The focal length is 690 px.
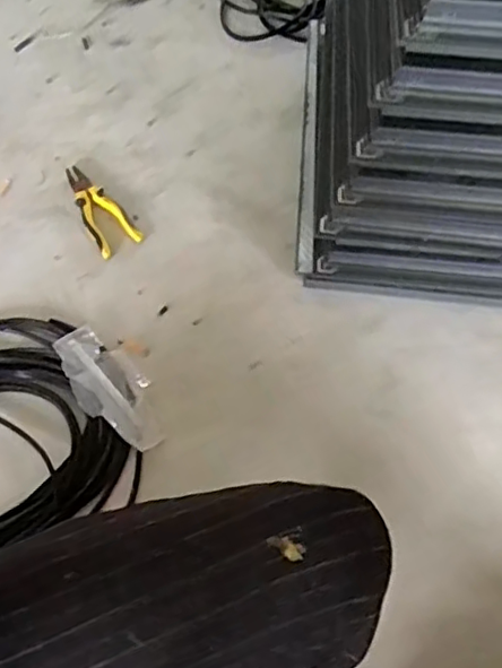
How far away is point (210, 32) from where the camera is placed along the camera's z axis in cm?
135.4

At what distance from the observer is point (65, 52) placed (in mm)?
1261

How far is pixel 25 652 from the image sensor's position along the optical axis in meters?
0.357

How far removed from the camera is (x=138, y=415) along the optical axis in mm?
931

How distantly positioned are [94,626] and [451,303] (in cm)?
85.7

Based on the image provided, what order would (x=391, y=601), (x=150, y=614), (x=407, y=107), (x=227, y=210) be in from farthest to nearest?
(x=227, y=210), (x=391, y=601), (x=407, y=107), (x=150, y=614)

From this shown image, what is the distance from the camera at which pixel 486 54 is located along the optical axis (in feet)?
2.310

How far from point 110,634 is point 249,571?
85 mm

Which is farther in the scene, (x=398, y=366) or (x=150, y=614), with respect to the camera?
(x=398, y=366)

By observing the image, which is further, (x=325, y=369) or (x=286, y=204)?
(x=286, y=204)

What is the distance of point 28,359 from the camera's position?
97.5 centimetres

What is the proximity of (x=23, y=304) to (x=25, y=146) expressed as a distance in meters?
0.315

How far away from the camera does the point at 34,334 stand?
3.248 ft

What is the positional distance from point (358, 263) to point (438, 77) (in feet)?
1.095

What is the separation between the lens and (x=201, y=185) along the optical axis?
1.164 meters

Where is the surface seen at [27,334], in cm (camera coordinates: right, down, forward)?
(-33.2, 0.0, 99.0)

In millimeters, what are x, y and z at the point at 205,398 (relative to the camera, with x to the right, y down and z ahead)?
(-68, 94, 991)

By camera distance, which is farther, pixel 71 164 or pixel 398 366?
pixel 71 164

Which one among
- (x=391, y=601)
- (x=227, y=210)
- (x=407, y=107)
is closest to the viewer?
(x=407, y=107)

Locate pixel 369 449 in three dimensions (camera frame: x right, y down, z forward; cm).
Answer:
(16.0, 15.9, 96.0)

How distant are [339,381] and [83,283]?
1.369 ft

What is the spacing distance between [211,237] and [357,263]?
23.9 centimetres

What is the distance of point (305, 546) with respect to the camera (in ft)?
1.314
